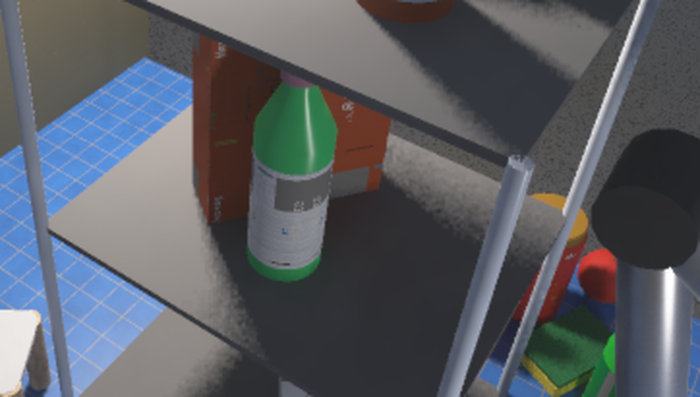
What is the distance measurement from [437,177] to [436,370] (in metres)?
0.22

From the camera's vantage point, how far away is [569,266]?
105.1 cm

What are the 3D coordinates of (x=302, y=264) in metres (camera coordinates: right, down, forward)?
(-0.040, 0.054, 0.738)

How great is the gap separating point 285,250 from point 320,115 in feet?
0.43

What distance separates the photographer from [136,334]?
1038 millimetres

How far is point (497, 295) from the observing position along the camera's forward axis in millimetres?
766

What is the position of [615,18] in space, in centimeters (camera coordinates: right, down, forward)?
(16.6, -11.4, 56.6)

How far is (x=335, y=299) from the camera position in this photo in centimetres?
74.1

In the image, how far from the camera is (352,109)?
2.473 ft

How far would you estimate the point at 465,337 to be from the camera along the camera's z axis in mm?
544

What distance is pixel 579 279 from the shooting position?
1154 millimetres

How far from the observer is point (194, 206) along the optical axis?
0.80 meters

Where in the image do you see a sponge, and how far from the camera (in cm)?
(565, 351), 107.1 cm
